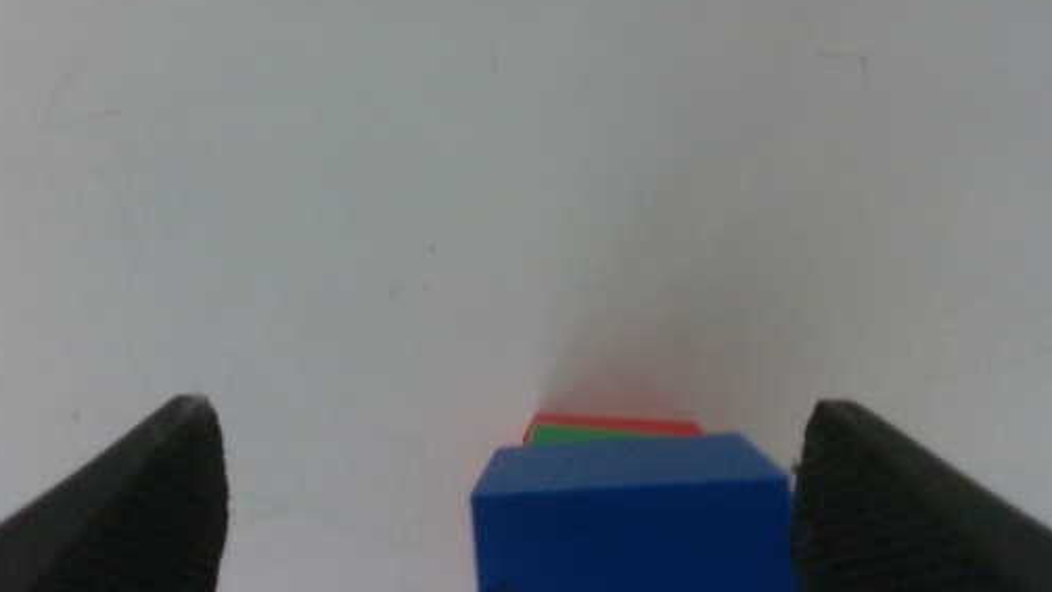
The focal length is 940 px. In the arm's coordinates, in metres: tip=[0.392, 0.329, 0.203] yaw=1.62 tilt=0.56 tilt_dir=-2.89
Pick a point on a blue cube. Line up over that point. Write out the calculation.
Blue cube: at (628, 509)
Going straight down, the gripper lands at: (549, 435)
Offset right in the picture ≈ 0.018 m
Offset up in the picture ≈ -0.009 m
Picture right, in the arm's axes = (cos(yaw), sin(yaw)) = (cos(1.62), sin(1.62)) = (-0.049, 0.999)
Picture up, in the arm's axes = (-sin(yaw), cos(yaw)) = (-0.999, -0.049)
Move = offset right * picture right + offset up * picture up = 0.018 * (-0.049, 0.999) + (-0.009) * (-0.999, -0.049) = (0.008, 0.018) m
New position = tip + move = (0.392, 0.329) + (0.008, 0.018) = (0.400, 0.347) m
Length of the move = sqrt(0.008^2 + 0.018^2) = 0.01970 m
Lined up already (within 0.02 m)? 0.01970 < 0.02, so yes
